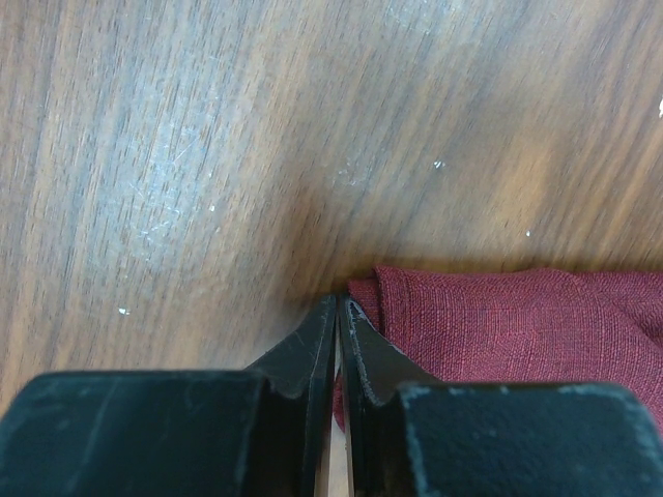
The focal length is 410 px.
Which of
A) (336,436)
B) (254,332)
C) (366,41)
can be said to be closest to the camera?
(336,436)

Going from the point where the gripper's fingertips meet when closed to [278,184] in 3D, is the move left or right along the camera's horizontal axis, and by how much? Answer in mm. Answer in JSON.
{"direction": "left", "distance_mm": 19}

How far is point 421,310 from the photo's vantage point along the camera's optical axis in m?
0.144

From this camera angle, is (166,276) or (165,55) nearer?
(165,55)

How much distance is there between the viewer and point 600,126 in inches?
5.82

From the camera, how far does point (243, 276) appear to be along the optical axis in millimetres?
145

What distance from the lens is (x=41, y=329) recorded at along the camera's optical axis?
5.50 inches

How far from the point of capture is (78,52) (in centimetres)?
11.7

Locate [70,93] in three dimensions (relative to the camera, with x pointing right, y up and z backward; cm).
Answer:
(-8.0, 4.8, -11.9)

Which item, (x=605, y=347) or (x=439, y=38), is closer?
(x=439, y=38)

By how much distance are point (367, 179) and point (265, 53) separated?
0.167 ft

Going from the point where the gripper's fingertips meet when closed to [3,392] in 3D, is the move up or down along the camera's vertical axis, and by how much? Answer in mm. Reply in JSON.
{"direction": "down", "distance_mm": 32}

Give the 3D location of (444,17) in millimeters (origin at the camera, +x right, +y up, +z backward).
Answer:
(34, 76, -129)

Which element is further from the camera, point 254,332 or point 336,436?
point 254,332

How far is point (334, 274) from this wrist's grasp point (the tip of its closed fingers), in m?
0.011

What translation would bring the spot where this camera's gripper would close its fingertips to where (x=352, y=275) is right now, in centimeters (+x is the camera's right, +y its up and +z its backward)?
(0.6, 1.0, -0.2)

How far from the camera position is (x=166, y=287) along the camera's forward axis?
142 mm

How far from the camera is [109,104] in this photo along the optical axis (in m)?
0.122

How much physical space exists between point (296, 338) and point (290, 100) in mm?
75

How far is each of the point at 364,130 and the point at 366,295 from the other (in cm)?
5.6

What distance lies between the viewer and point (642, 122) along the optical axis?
15.0cm

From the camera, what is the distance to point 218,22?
0.120 m

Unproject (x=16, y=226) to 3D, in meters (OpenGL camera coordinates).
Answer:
(-0.103, 0.009, -0.128)

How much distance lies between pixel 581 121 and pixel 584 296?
65 millimetres

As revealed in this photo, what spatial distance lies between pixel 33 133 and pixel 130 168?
28mm

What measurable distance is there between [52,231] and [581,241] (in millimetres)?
192

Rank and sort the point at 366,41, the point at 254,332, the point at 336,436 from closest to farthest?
the point at 336,436 → the point at 366,41 → the point at 254,332
